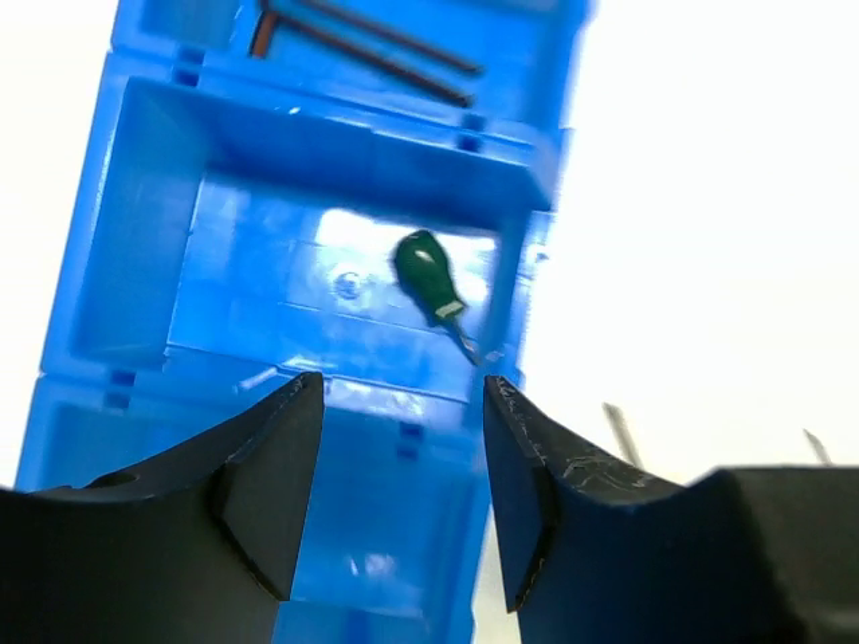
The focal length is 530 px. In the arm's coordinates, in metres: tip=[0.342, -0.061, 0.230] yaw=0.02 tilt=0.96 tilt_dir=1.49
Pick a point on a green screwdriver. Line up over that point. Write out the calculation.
Green screwdriver: at (422, 262)
Where the gripper would land: (369, 372)
Offset right in the image ~ 0.032 m
Offset up in the image ~ 0.069 m
Image right, in the arm's axes = (cos(yaw), sin(yaw)) = (cos(0.02), sin(0.02)) = (1.000, 0.020)
Image up, in the arm's axes = (-sin(yaw), cos(yaw)) = (-0.020, 1.000)
Move = offset right * image right + offset up * image up = 0.032 * (1.000, 0.020) + 0.069 * (-0.020, 1.000) = (0.031, 0.070) m
New position = tip + move = (0.342, -0.061) + (0.031, 0.070) = (0.373, 0.009) m
Distance to move = sqrt(0.031**2 + 0.070**2) = 0.077 m
Lined up before the move (within 0.02 m)? 0.077 >= 0.02, so no
